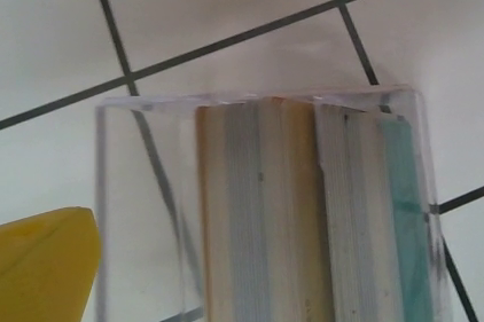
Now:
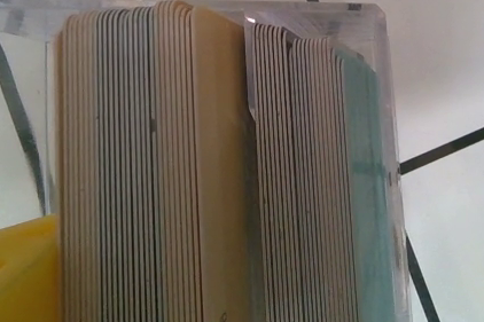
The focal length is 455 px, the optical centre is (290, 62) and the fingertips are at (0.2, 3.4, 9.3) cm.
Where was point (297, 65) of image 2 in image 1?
[352, 131]
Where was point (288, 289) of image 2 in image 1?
[350, 287]
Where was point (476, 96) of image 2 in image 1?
out of view
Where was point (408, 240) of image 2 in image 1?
[453, 265]
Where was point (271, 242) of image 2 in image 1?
[338, 255]
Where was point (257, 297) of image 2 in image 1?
[329, 292]
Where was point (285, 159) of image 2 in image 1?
[345, 198]
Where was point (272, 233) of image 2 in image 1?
[338, 249]
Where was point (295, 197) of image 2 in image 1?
[353, 224]
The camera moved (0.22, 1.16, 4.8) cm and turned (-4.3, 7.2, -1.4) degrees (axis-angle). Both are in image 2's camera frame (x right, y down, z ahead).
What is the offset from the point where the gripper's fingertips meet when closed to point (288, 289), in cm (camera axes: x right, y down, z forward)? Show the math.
In image 1: (350, 287)
Lens distortion: small
Corrected for the turn = (350, 287) rotated by (4.3, -7.2, 1.4) degrees = (287, 245)
Shift in y = 245 - 289 = -44 px
Pixels from centre = 245 - 62 = 183 px
Depth = (focal length · move down - pixels from centre · move ahead) / shift = (455 · 1.16 - 183 · 4.8) / (-44) = (527.8 - 878.4) / (-44) = -350.6 / (-44) = 8.0 cm
Right of the camera = (x - centre x) · depth / focal length = (288 - 290) · 8.0 / 455 = 0.0 cm
Down from the camera = (y - centre y) · depth / focal length = (289 - 62) · 8.0 / 455 = 4.0 cm
From the fingertips = (right, down, depth) - fingertips = (0.0, 4.0, 8.0) - (0.2, 3.4, 9.3) = (-0.2, 0.6, -1.3) cm
If I closed now, would that point be between the fingertips? yes
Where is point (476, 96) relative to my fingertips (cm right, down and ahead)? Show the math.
In image 1: out of view, so can't triangulate
Depth by eye ≈ 16.2 cm
Right of the camera = (x - centre x) · depth / focal length = (476 - 290) · 16.2 / 455 = 6.6 cm
Down from the camera = (y - centre y) · depth / focal length = (96 - 62) · 16.2 / 455 = 1.2 cm
From the fingertips = (right, down, depth) - fingertips = (6.6, 1.2, 16.2) - (0.2, 3.4, 9.3) = (6.4, -2.2, 6.9) cm
If I closed now, would that point be between the fingertips? no
